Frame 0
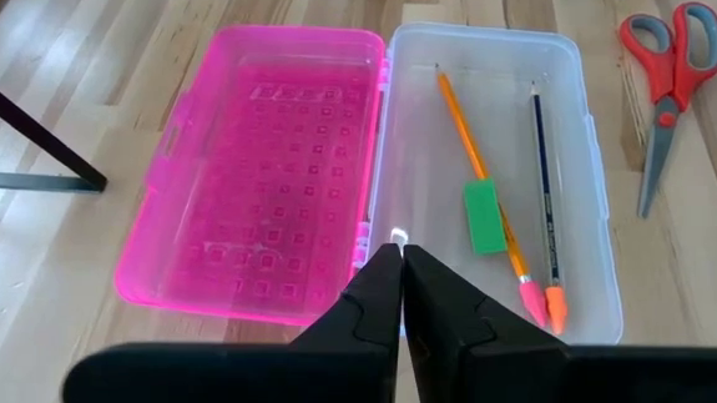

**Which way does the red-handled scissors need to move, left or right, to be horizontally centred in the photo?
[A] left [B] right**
[A]

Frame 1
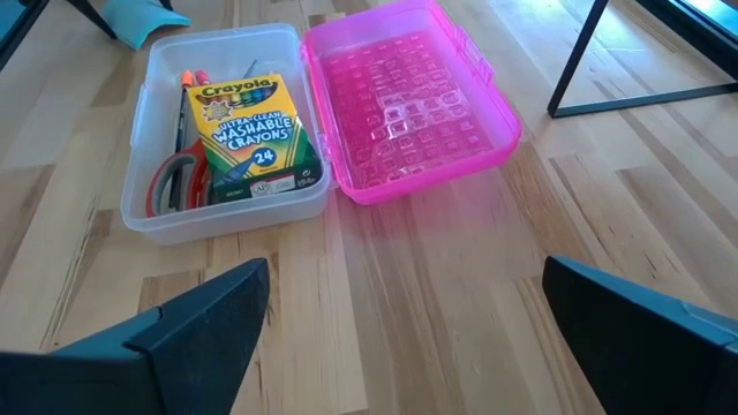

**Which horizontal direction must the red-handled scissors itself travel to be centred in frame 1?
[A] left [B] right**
[B]

